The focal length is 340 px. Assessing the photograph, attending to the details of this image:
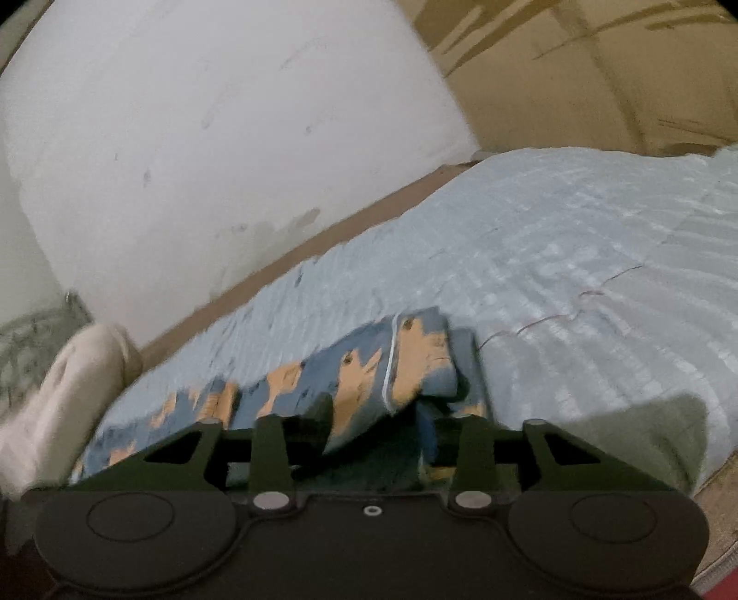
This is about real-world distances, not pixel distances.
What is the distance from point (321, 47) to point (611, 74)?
3.849 feet

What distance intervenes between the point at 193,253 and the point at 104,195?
634 mm

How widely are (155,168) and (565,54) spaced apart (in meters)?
1.621

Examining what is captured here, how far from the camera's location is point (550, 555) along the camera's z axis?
0.123ft

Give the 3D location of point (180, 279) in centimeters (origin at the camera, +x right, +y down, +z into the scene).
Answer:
(-95.1, -18.6, 151.0)

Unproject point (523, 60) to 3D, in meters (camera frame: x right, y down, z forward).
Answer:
(0.361, -0.613, 0.592)

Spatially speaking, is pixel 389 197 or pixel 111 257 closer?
pixel 389 197

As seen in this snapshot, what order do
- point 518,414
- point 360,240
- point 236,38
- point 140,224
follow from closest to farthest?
point 518,414
point 360,240
point 236,38
point 140,224

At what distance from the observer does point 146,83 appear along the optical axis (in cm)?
106.3

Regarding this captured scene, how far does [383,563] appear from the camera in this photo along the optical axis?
0.041m

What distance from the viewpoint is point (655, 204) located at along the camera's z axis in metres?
0.204

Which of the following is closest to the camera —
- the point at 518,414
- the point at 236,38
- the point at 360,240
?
the point at 518,414

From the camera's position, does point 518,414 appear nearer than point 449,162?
Yes

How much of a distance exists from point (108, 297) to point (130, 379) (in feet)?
3.146

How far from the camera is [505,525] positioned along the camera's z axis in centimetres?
4.7

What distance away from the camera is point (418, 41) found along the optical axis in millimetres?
1080

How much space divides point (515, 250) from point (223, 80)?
147.7 centimetres

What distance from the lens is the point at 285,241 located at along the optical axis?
1460 millimetres

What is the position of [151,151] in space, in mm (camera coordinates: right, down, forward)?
(-1032, -769, 1220)

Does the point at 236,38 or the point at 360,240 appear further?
the point at 236,38

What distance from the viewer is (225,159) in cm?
128.1

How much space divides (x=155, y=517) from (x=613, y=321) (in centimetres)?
21.3

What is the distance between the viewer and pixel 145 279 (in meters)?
1.495
